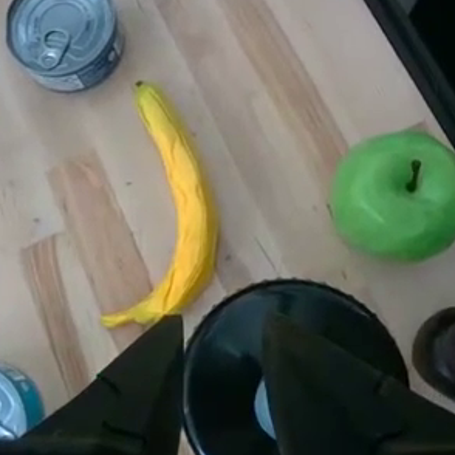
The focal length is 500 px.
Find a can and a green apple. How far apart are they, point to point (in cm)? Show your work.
Can: at (62, 23), depth ≈ 37.1 cm
Green apple: at (400, 195), depth ≈ 27.9 cm
Difference in the image plane ≈ 25.1 cm
Depth difference = 37.1 − 27.9 = 9.2 cm
Distance = √(difference in the image plane² + depth difference²) = √(25.1² + 9.2²) = 26.7 cm
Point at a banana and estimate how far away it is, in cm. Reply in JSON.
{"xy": [183, 283], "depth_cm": 32.3}
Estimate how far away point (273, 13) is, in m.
0.381
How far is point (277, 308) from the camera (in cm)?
14.3
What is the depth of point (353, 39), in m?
0.369
